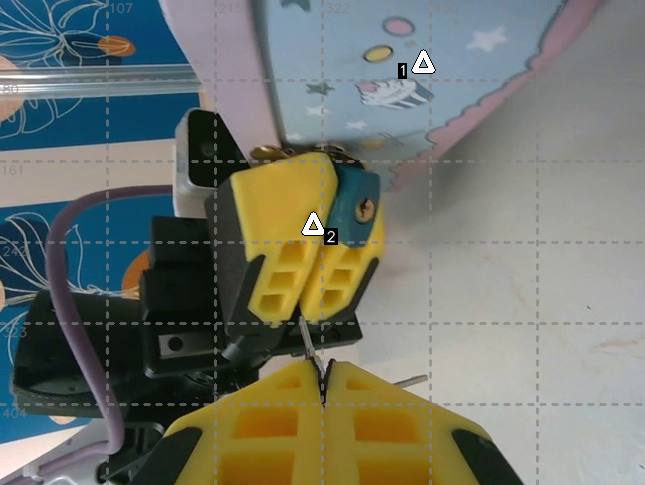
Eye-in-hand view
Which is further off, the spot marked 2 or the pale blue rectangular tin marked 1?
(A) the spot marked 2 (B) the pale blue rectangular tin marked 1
(A) the spot marked 2
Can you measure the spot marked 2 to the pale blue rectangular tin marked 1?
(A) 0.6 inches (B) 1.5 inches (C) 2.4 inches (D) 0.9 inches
(C) 2.4 inches
